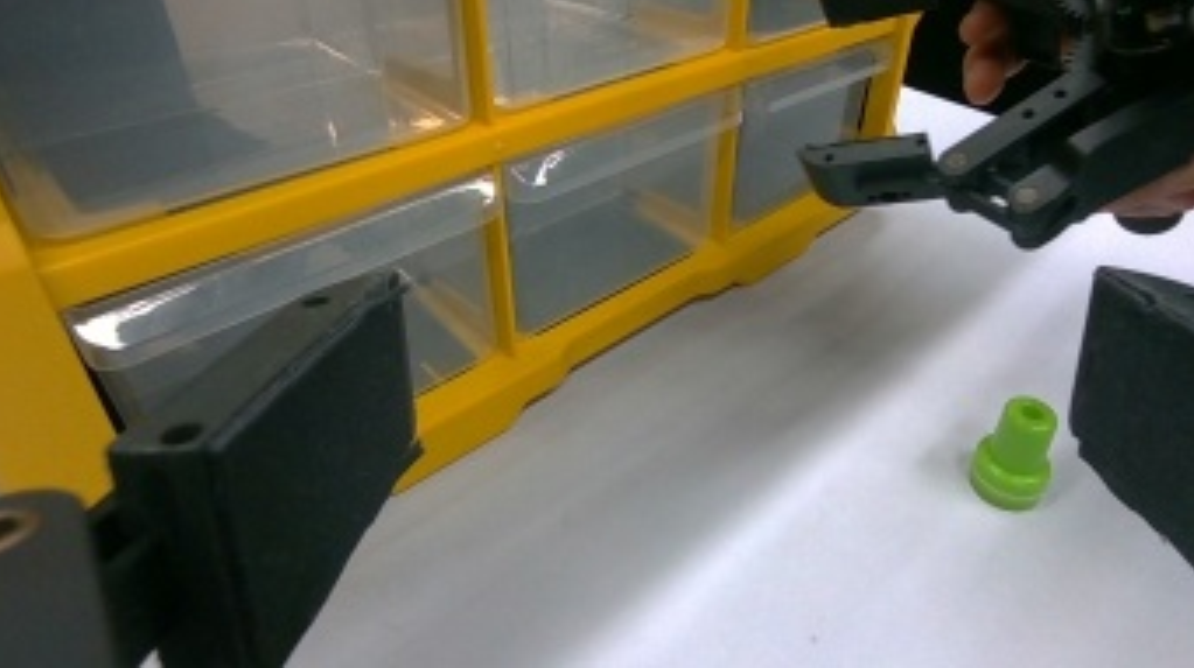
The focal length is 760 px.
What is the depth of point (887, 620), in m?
0.234
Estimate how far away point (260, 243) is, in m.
0.197
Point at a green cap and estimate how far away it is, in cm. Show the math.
Location: (1010, 463)
Edge pixels: (999, 506), (1034, 400)
Size in the image = sqrt((1034 - 999)^2 + (506 - 400)^2) = 112 px
Actual size: about 4.0 cm
Distance from the camera = focal length * actual size / size in the image = 760 * 4.0 / 112 = 27.1 cm
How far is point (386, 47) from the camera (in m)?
0.213
